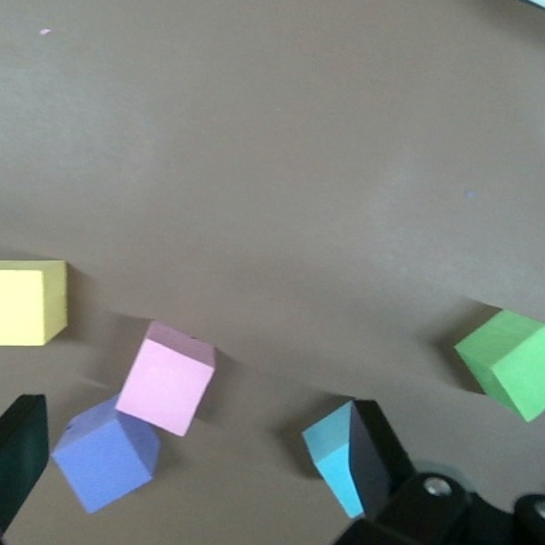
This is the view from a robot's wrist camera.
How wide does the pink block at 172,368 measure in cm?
6.1 cm
